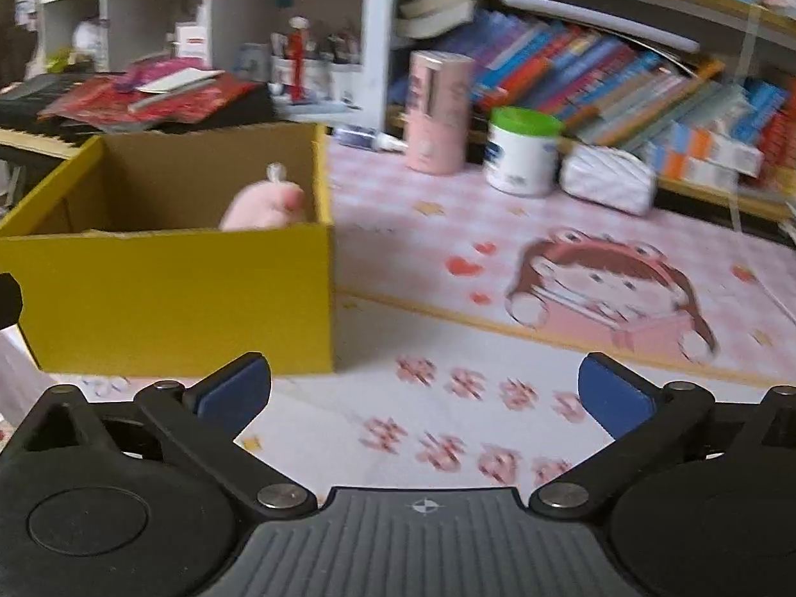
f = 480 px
<question>How far should the jaws open to grab the pink cylinder (mm)?</question>
<answer>88 millimeters</answer>
<question>How far away from the viewer does the green lid sit (mm)?</question>
<answer>599 millimeters</answer>
<question>Given the white quilted pouch and the plush toy, return the one farther from the camera.</question>
<answer>the white quilted pouch</answer>
<question>i need the depth for the bare pink mat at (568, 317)
I need it in mm.</question>
<answer>409 millimeters</answer>
<question>From this vantage point, how far off is the pink cylinder (mm)?</question>
<answer>626 millimeters</answer>
<question>wondering how long the pink cylinder is
I need it in mm.</question>
<answer>170 millimeters</answer>
